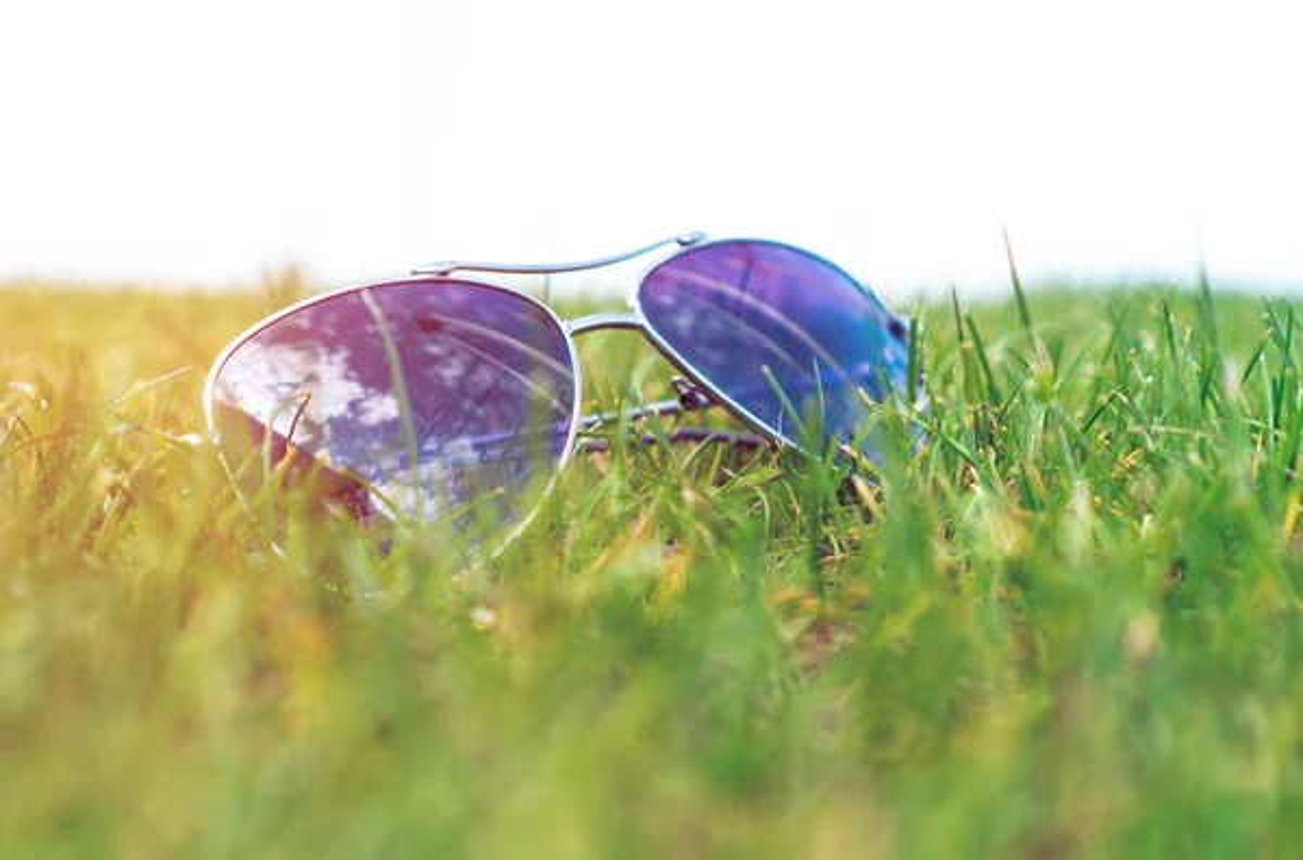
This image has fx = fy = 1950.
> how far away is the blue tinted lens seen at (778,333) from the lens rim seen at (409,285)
Best guess: 7.9 cm.
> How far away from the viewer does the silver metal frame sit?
Roughly 33.2 cm.
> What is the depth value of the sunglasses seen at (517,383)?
The camera is 32.4 cm from the sunglasses seen at (517,383).
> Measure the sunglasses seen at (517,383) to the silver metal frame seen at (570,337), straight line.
I get 1.4 cm.
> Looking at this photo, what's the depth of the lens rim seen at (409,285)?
The lens rim seen at (409,285) sits about 33.1 cm away.
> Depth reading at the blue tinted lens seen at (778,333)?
Roughly 37.4 cm from the viewpoint.
